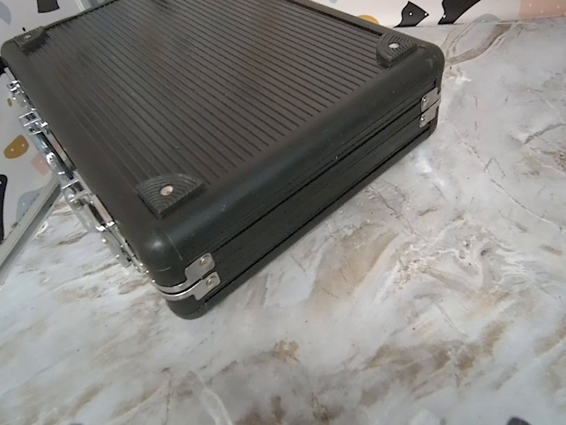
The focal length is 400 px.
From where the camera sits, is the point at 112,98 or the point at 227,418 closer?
the point at 227,418

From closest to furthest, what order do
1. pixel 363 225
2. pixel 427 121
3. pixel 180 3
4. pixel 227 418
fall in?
pixel 227 418 → pixel 363 225 → pixel 427 121 → pixel 180 3

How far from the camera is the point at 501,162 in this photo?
0.255 meters

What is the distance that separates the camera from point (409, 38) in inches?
9.66

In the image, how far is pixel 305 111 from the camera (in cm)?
21.7

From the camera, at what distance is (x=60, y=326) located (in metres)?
0.227

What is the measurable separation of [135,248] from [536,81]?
0.306m

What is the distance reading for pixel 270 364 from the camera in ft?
0.635

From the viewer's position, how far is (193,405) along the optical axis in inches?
7.35

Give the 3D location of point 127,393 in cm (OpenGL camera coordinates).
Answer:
(-7.4, -8.1, -19.6)

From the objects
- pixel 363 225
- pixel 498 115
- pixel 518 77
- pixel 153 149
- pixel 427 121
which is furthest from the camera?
pixel 518 77

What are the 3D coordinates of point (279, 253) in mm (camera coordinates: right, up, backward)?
(-2, -22, -226)

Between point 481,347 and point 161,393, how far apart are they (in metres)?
0.151

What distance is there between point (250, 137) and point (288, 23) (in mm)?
120

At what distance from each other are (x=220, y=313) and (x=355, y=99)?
0.129 meters

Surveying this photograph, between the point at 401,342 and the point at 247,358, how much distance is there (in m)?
0.075

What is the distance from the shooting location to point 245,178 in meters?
0.189

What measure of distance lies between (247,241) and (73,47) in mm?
225

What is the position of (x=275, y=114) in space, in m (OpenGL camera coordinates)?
(-0.004, 0.050, -0.219)

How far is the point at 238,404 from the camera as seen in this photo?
18.4cm

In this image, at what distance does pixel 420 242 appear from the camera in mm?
225

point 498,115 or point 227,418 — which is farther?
point 498,115

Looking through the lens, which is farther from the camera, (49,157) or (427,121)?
(49,157)
